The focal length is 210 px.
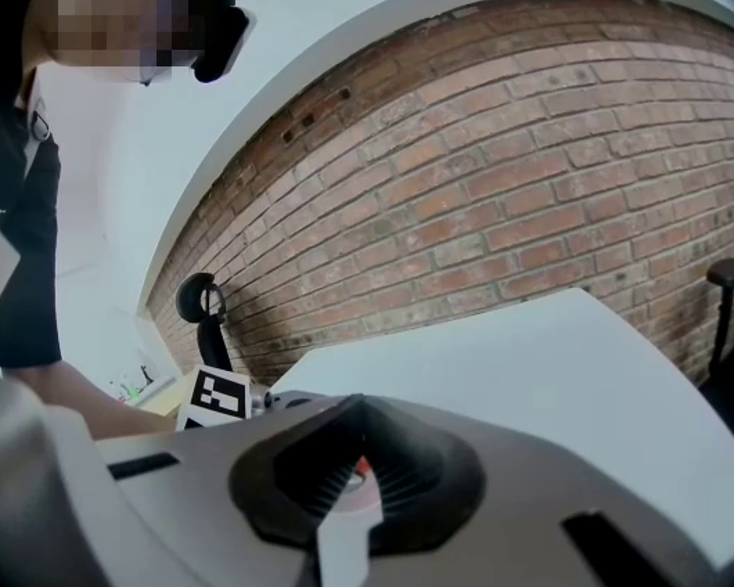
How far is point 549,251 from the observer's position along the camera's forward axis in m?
0.35

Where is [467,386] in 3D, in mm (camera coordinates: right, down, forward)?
(150, 141, 279)

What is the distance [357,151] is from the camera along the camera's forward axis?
434 mm

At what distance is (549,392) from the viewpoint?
0.630ft

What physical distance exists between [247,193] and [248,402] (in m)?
0.64

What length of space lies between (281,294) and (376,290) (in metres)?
0.33

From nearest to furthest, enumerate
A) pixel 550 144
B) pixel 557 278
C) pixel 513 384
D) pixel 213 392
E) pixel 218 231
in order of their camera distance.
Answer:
pixel 213 392
pixel 513 384
pixel 550 144
pixel 557 278
pixel 218 231

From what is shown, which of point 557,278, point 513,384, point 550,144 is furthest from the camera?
point 557,278

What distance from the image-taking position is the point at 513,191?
1.131 feet

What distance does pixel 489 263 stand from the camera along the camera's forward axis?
0.41 metres

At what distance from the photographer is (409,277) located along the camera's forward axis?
493 millimetres

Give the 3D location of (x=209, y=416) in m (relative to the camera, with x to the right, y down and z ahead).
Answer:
(-0.150, 0.115, 0.156)

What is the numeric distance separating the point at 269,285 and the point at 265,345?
0.28 meters

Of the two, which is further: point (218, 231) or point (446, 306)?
point (218, 231)

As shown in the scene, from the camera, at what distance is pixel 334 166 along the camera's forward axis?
1.529 feet

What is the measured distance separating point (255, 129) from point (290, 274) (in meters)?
0.43

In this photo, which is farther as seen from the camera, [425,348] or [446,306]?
[446,306]

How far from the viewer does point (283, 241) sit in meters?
0.60

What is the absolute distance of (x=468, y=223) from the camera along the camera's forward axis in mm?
402

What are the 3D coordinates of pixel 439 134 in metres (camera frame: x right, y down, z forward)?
(0.147, -0.330, 0.361)

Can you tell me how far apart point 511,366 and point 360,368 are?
0.31 meters

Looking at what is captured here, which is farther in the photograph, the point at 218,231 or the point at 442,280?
the point at 218,231

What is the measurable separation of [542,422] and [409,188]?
0.46m
